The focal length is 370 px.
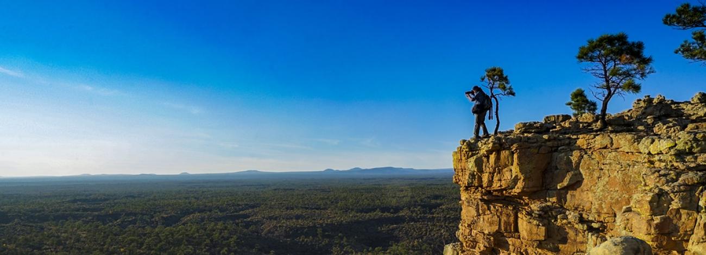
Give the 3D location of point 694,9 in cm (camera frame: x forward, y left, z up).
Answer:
(1536, -1406, 486)

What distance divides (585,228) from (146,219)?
7418 cm

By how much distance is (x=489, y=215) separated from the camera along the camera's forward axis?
14828 mm

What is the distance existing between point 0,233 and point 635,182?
75488 millimetres

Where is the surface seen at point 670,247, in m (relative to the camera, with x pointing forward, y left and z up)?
(9.33, -7.94, -2.99)

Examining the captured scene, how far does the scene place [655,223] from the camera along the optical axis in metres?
9.30

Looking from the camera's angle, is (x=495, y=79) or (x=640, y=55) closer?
(x=640, y=55)

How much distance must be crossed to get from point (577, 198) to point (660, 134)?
10.2 ft

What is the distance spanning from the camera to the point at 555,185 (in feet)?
43.2

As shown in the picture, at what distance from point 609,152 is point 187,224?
64490mm

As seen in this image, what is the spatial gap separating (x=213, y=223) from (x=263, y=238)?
1135 centimetres

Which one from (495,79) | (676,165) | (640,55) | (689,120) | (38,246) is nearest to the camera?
(676,165)

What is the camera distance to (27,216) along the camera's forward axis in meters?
70.7

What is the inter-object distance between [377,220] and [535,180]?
54752 millimetres

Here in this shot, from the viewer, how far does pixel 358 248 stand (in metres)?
54.0

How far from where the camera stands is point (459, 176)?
16.1 m

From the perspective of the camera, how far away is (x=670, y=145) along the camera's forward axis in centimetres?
1009

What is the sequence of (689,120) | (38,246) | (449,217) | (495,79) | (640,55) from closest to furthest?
(689,120) → (640,55) → (495,79) → (38,246) → (449,217)

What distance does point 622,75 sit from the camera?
15336 mm

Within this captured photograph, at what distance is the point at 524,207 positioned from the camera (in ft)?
45.8

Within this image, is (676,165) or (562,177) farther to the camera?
(562,177)

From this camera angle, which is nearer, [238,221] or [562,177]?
[562,177]

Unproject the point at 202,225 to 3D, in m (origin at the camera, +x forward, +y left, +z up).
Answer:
(62.31, 25.14, -16.35)
